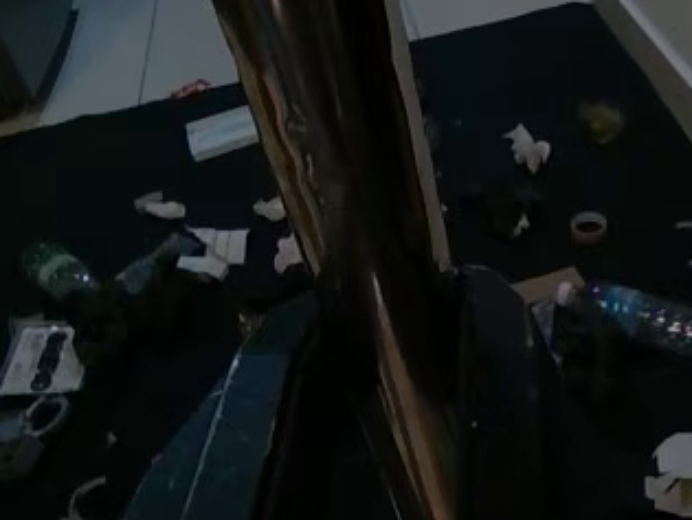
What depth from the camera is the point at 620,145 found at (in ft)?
3.54

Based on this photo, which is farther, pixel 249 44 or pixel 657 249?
pixel 657 249

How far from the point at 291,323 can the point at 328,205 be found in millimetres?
18

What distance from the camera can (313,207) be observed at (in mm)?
93

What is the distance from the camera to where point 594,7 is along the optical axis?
1.35 metres

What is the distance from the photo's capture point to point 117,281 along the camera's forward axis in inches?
43.59

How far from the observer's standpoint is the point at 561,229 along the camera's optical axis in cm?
99.3

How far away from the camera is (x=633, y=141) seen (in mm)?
1076

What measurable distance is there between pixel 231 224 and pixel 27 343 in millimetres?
265

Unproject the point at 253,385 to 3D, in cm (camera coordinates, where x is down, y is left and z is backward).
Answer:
(1.2, 0.9, -9.1)

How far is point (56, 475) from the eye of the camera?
3.040 feet

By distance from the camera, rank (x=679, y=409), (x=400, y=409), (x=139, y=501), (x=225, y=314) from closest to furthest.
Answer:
(x=139, y=501)
(x=400, y=409)
(x=679, y=409)
(x=225, y=314)

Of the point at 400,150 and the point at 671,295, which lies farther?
the point at 671,295

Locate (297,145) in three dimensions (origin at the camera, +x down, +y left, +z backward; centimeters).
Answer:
(-1.1, 0.5, -8.9)

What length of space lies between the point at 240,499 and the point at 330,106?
0.118 ft

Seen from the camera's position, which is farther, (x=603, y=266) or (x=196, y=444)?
(x=603, y=266)

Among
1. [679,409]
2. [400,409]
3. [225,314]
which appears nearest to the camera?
[400,409]

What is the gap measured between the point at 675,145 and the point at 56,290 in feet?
2.49

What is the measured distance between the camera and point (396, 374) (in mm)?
98

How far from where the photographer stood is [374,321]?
9.6 centimetres

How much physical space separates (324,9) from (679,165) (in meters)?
1.03

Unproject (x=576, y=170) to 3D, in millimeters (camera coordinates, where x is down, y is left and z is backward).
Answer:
(-110, -285, -1065)
